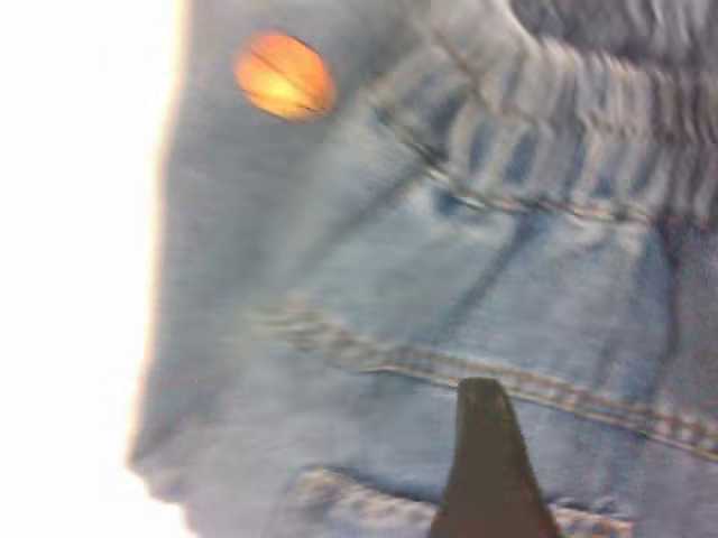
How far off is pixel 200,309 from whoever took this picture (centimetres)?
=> Looks like 26.9 centimetres.
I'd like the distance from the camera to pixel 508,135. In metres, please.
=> 0.250 metres or so.
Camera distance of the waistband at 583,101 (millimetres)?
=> 247 millimetres from the camera.
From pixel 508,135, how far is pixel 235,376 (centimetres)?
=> roughly 14.0 centimetres
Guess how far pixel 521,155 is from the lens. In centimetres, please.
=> It's roughly 25.1 centimetres from the lens.
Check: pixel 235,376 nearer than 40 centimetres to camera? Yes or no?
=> Yes
